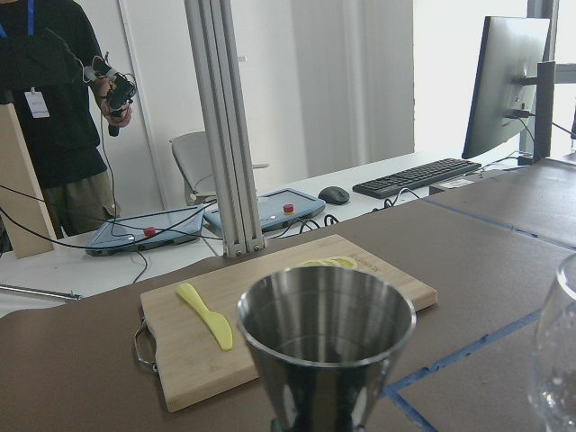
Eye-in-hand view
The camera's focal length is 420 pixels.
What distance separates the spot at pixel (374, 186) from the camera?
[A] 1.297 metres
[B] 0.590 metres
A

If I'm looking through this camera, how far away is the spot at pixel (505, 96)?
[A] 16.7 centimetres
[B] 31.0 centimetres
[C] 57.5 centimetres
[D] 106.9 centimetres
D

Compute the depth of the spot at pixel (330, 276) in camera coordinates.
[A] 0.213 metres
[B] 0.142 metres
A

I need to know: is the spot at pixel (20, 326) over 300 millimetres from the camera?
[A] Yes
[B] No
A

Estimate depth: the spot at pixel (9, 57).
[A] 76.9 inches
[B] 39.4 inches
B

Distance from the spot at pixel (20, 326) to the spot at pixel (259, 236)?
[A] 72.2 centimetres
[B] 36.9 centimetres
B

